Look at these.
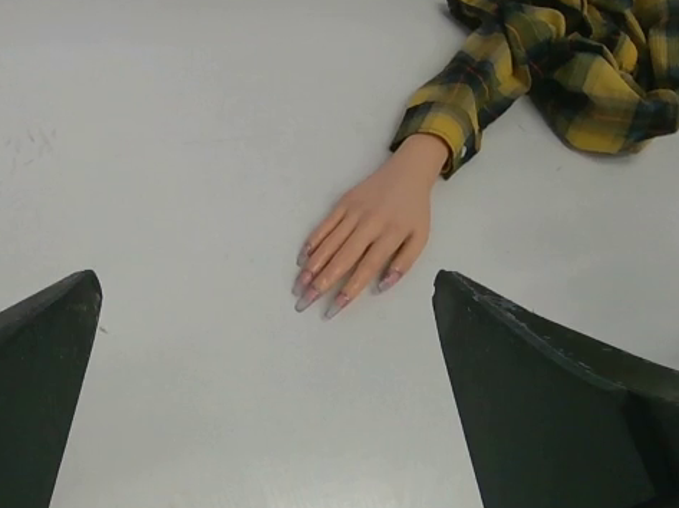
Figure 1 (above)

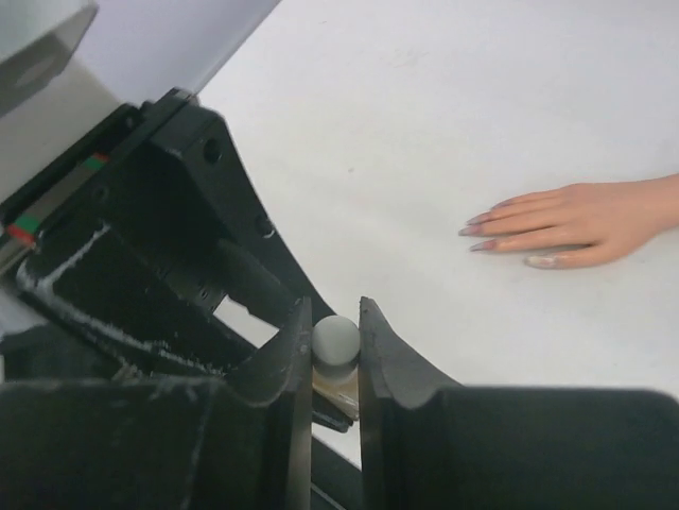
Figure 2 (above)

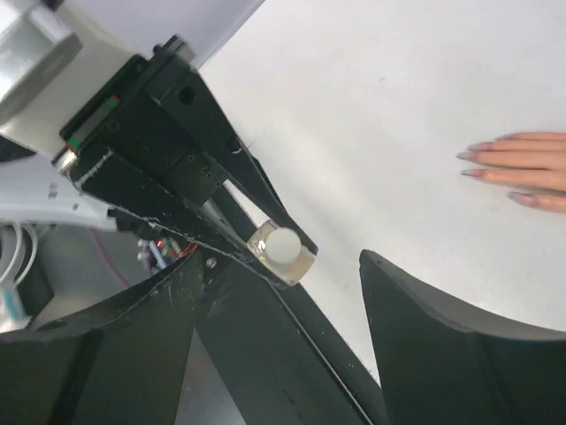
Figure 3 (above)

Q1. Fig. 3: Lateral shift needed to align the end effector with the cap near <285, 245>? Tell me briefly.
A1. I'd say 0.2 cm right.

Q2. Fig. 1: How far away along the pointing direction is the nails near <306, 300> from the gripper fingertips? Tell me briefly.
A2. Roughly 16.0 cm.

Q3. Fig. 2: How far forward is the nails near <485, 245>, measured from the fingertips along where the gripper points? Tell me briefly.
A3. Roughly 19.5 cm ahead of the tips.

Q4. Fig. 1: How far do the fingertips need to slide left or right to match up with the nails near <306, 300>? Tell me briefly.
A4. I'd say 3.0 cm right.

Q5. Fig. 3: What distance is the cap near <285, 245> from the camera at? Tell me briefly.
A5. 17.9 cm or so.

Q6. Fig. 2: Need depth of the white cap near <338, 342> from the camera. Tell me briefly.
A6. 12.1 cm.

